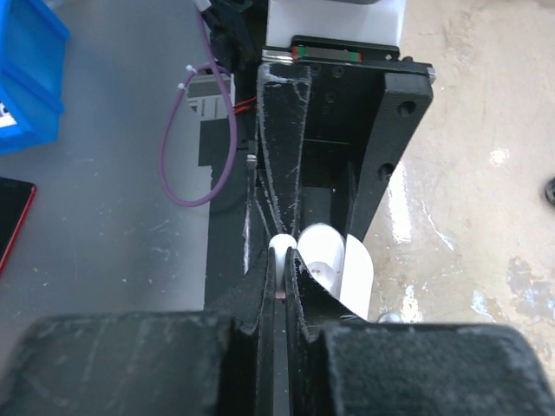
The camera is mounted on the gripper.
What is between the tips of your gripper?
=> A small white object, like an earbud
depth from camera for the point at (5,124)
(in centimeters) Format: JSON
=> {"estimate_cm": 45.2}
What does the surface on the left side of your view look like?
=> A plain, smooth grey surface
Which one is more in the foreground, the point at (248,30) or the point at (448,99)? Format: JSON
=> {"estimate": "point at (248,30)"}
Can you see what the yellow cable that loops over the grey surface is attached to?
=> The looping cable is purple, not yellow
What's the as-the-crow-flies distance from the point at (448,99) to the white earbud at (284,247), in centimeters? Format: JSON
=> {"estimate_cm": 37.5}
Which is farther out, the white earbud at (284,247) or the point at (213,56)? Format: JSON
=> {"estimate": "point at (213,56)"}
